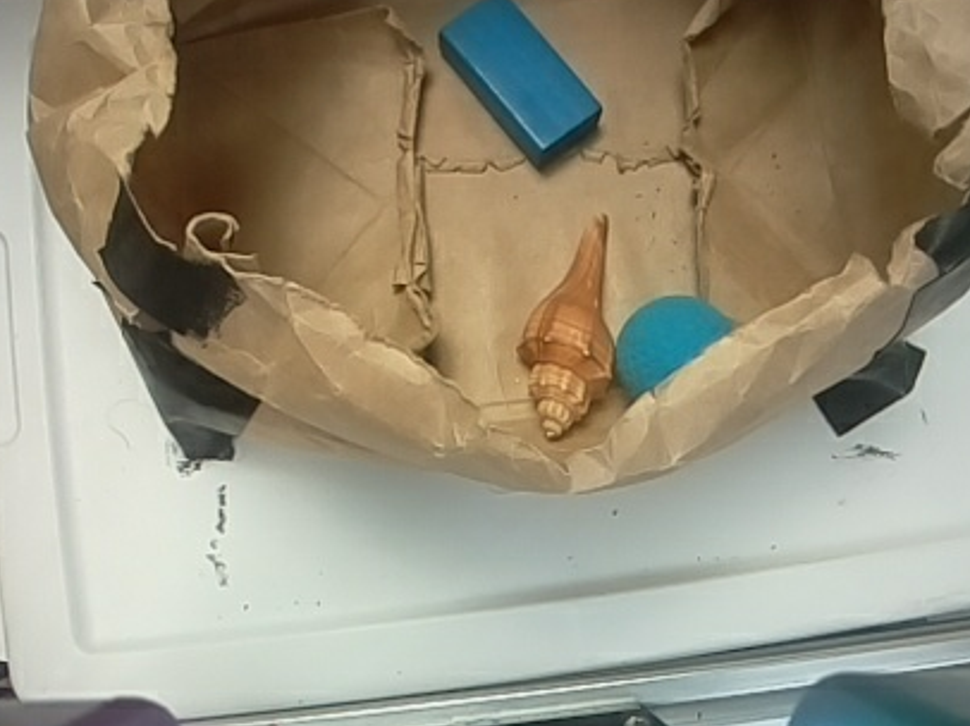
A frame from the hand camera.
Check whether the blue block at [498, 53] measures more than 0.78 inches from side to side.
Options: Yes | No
Yes
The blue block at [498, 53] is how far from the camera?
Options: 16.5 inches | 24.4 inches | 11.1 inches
11.1 inches
